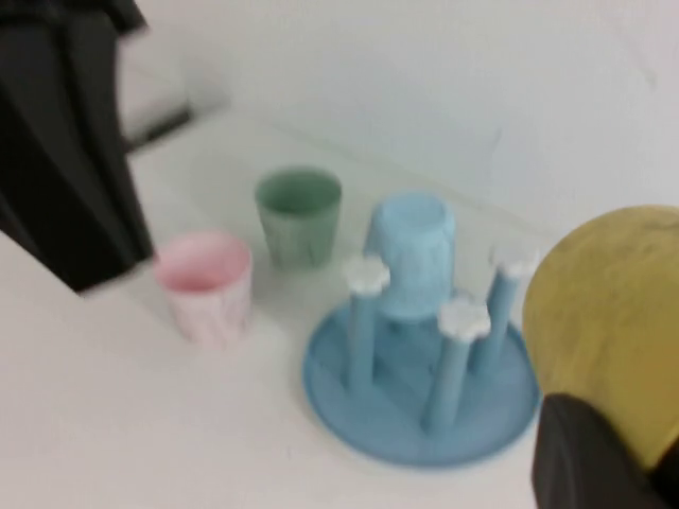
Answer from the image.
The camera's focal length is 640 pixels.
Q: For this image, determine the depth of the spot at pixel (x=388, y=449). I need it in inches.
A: 18.5 inches.
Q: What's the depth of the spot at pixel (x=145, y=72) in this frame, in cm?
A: 91.5 centimetres.
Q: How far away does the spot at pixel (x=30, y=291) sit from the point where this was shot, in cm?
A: 59.2 centimetres.
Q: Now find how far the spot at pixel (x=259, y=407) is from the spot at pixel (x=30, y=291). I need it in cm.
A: 25.4 centimetres.
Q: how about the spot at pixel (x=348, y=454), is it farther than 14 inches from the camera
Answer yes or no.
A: Yes.
